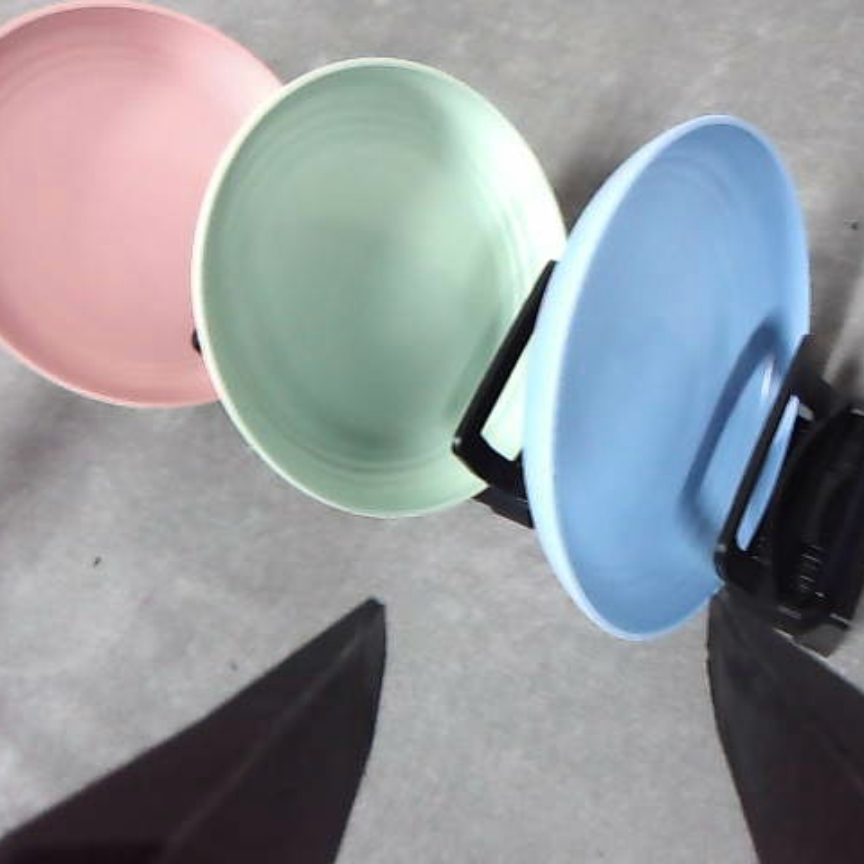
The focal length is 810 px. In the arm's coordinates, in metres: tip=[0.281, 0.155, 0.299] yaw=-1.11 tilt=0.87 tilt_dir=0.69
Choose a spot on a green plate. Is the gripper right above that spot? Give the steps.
Green plate: at (380, 224)
Going straight down, the gripper lands at: (699, 767)
Offset right in the image ≈ -0.116 m
Offset up in the image ≈ 0.224 m
Image right, in the arm's axes = (cos(yaw), sin(yaw)) = (cos(-1.11), sin(-1.11)) = (0.445, -0.896)
Image up, in the arm's axes = (-sin(yaw), cos(yaw)) = (0.896, 0.445)
Move = offset right × image right + offset up × image up = -0.116 × (0.445, -0.896) + 0.224 × (0.896, 0.445) = (0.149, 0.204) m
Goal = tip + move = (0.281, 0.155) + (0.149, 0.204) = (0.430, 0.359) m
Length of the move = √(0.149² + 0.204²) = 0.253 m
Lined up (within 0.02 m)? 0.253 ≥ 0.02, so no
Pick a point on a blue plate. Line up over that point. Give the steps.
Blue plate: at (674, 315)
Going straight down, the gripper lands at: (699, 767)
Offset right in the image ≈ 0.013 m (as if seen from straight overhead; perspective puts the point's pixel left of the landing spot)
Offset up in the image ≈ 0.163 m
Image right, in the arm's axes = (cos(yaw), sin(yaw)) = (cos(-1.11), sin(-1.11)) = (0.445, -0.896)
Image up, in the arm's axes = (-sin(yaw), cos(yaw)) = (0.896, 0.445)
Move = offset right × image right + offset up × image up = 0.013 × (0.445, -0.896) + 0.163 × (0.896, 0.445) = (0.152, 0.061) m
Goal = tip + move = (0.281, 0.155) + (0.152, 0.061) = (0.433, 0.216) m
Length of the move = √(0.152² + 0.061²) = 0.164 m
Lined up to begin with (within 0.02 m)? 0.164 ≥ 0.02, so no
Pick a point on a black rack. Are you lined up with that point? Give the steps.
Black rack: at (801, 571)
Going straight down, the gripper lands at: (699, 767)
Offset right in the image ≈ 0.054 m
Offset up in the image ≈ 0.080 m
Image right, in the arm's axes = (cos(yaw), sin(yaw)) = (cos(-1.11), sin(-1.11)) = (0.445, -0.896)
Image up, in the arm's axes = (-sin(yaw), cos(yaw)) = (0.896, 0.445)
Move = offset right × image right + offset up × image up = 0.054 × (0.445, -0.896) + 0.080 × (0.896, 0.445) = (0.096, -0.013) m
Goal = tip + move = (0.281, 0.155) + (0.096, -0.013) = (0.377, 0.142) m
Length of the move = √(0.096² + (-0.013)²) = 0.097 m
Lined up (within 0.02 m)? 0.097 ≥ 0.02, so no
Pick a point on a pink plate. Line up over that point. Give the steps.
Pink plate: at (101, 108)
Going straight down, the gripper lands at: (699, 767)
Offset right in the image ≈ -0.260 m
Offset up in the image ≈ 0.300 m
Image right, in the arm's axes = (cos(yaw), sin(yaw)) = (cos(-1.11), sin(-1.11)) = (0.445, -0.896)
Image up, in the arm's axes = (-sin(yaw), cos(yaw)) = (0.896, 0.445)
Move = offset right × image right + offset up × image up = -0.260 × (0.445, -0.896) + 0.300 × (0.896, 0.445) = (0.153, 0.366) m
Goal = tip + move = (0.281, 0.155) + (0.153, 0.366) = (0.434, 0.521) m
Length of the move = √(0.153² + 0.366²) = 0.397 m
Lined up to begin with (within 0.02 m)? 0.397 ≥ 0.02, so no
